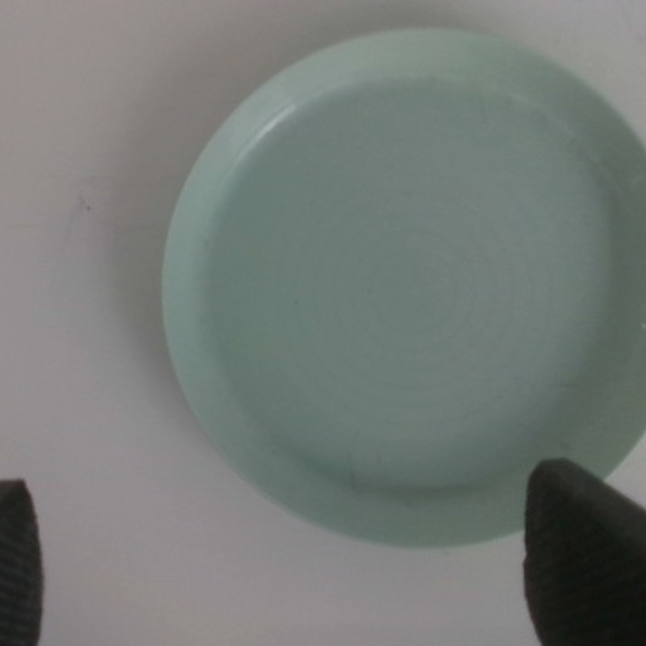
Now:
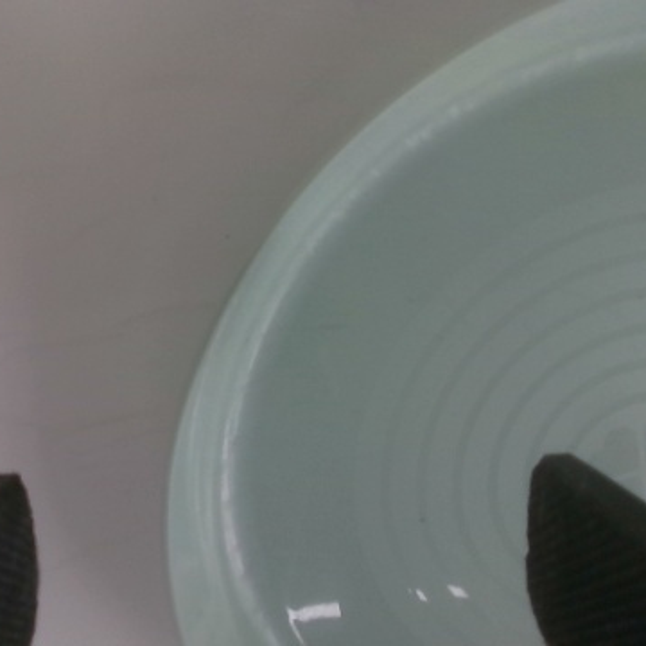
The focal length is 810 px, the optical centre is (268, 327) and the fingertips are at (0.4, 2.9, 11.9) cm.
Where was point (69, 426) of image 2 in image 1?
[129, 228]
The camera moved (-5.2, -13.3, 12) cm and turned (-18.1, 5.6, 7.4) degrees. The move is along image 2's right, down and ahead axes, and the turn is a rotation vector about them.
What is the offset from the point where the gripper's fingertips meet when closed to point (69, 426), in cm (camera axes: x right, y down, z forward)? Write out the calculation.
Same point in image 1: (129, 228)
Lens distortion: small
Corrected for the turn = (129, 228) rotated by (18.1, -5.6, -7.4) degrees = (-3, -30)
Shift in y = -30 - 426 = -456 px
Pixels from centre = -30 - 327 = -357 px
Depth = (focal length * move down - pixels from centre * move ahead) / shift = (810 * (-13.3) - (-357) * 12) / (-456) = (-10773 - (-4284)) / (-456) = -6489 / (-456) = 14.2 cm
Right of the camera = (x - centre x) * depth / focal length = (69 - 268) * 14.2 / 810 = -3.5 cm
Down from the camera = (y - centre y) * depth / focal length = (426 - 327) * 14.2 / 810 = 1.7 cm
Offset = (right, down, depth) - fingertips = (-3.5, 1.7, 14.2) - (0.4, 2.9, 11.9) = (-3.9, -1.2, 2.3) cm
Between the fingers? no
